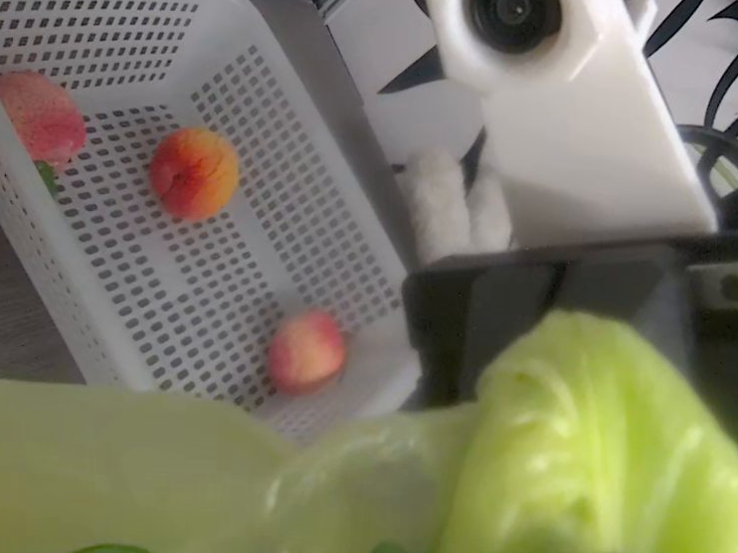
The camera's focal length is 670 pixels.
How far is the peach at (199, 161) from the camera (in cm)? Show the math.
Actual size ≈ 6.9 cm
Opposite edges: (173, 215), (215, 132)
Size in pixels = sqrt((215 - 173)^2 + (215 - 132)^2) = 93 px
Distance = focal length * actual size / size in pixels = 670 * 6.9 / 93 = 49.7 cm
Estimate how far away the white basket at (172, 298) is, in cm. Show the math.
Actual size ≈ 25.1 cm
Opposite edges: (26, 270), (316, 112)
Size in pixels = sqrt((316 - 26)^2 + (270 - 112)^2) = 330 px
Distance = focal length * actual size / size in pixels = 670 * 25.1 / 330 = 51.0 cm
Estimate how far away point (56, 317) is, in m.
0.432
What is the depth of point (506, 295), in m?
0.141
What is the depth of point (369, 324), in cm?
57.8
